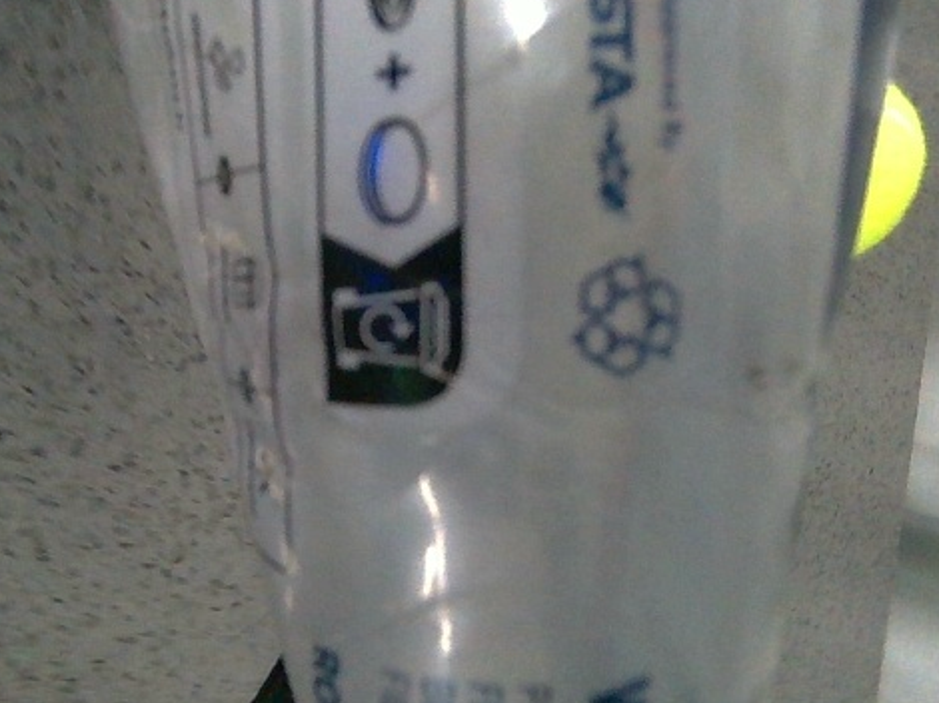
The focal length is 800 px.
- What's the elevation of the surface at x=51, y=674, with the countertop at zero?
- 0.0 cm
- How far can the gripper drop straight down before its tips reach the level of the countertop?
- 10.9 cm
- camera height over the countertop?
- 18.7 cm
